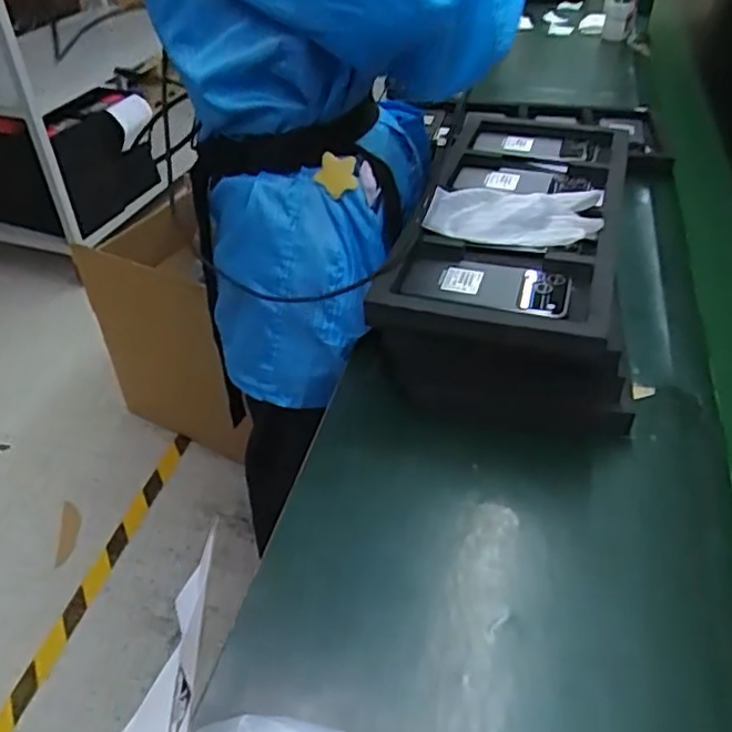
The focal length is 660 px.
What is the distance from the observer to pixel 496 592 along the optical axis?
20.94 inches

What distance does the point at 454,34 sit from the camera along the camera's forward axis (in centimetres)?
57.8

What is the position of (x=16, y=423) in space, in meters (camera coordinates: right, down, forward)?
(-0.915, 0.149, 1.738)

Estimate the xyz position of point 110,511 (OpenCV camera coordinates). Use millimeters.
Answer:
(-573, 327, 1488)

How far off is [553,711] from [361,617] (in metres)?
0.152

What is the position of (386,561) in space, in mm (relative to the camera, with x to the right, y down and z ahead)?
(17, 161, 545)

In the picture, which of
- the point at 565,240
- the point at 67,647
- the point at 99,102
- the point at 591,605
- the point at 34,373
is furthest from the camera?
the point at 99,102

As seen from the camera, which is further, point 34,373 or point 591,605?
point 34,373

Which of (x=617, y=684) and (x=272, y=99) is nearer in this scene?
(x=617, y=684)

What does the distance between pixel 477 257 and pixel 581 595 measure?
0.339m

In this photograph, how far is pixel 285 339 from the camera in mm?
742

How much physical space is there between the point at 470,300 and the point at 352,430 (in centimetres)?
17.1

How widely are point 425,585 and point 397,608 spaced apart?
0.030 m

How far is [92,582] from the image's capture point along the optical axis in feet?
4.455

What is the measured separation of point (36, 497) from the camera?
5.004 feet

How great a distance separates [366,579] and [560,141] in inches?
25.77

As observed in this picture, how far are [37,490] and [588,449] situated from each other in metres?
1.343

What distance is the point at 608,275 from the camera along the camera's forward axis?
24.56 inches

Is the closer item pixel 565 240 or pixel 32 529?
pixel 565 240

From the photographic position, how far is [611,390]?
618 mm

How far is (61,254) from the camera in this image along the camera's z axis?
6.878 feet

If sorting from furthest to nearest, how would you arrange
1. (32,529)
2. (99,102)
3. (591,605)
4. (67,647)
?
(99,102), (32,529), (67,647), (591,605)

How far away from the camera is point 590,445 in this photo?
639mm
